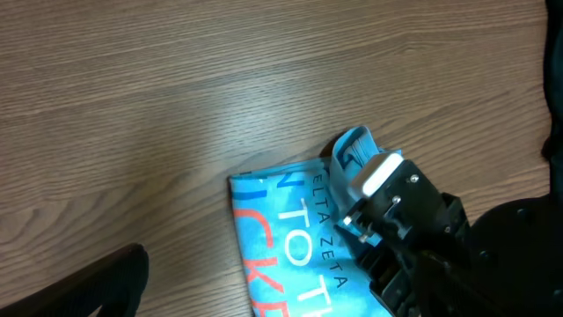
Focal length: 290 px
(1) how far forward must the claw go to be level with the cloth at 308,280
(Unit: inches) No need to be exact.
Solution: 6 in
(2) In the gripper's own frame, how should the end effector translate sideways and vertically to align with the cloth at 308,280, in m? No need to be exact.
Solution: Right 0.03 m; down 0.18 m
